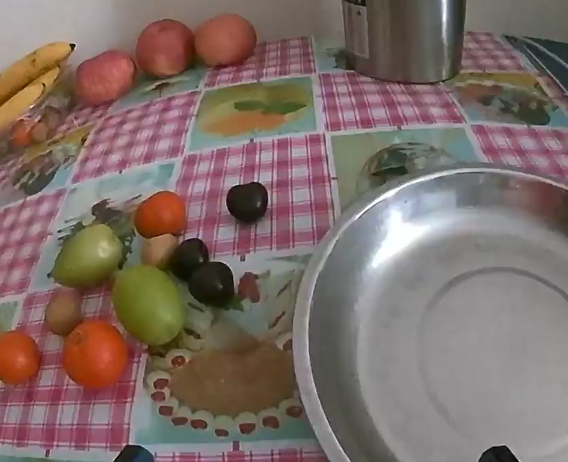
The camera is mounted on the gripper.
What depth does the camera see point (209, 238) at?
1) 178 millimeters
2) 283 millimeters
2)
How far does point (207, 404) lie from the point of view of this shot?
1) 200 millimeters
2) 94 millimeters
1)
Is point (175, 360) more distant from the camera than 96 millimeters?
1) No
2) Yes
2)
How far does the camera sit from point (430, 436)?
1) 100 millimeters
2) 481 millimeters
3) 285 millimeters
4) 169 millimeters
4)
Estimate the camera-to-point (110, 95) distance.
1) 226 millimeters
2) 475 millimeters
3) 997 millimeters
2)
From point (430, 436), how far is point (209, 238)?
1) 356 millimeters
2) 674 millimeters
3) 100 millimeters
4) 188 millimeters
4)
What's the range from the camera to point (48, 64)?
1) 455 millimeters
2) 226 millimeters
1)
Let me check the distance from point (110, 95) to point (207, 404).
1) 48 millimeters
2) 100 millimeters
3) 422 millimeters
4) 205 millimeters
3)
